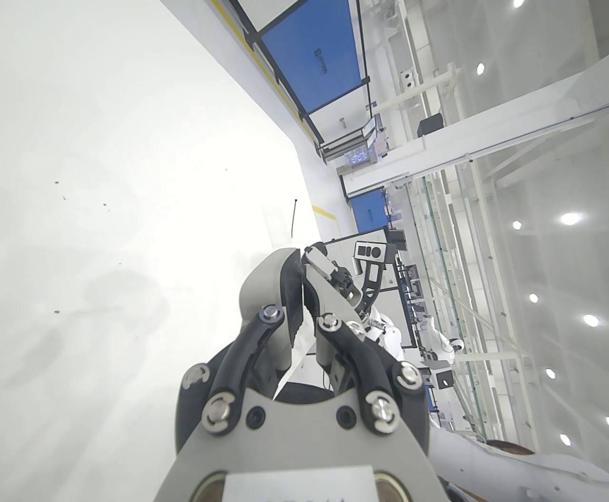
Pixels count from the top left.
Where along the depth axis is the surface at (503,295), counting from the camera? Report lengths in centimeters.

360

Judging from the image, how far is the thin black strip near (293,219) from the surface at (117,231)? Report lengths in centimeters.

41

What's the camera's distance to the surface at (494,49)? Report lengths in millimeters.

2684

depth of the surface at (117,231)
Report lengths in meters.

0.18

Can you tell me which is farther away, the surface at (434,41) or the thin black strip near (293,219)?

surface at (434,41)

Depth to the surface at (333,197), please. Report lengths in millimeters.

3600

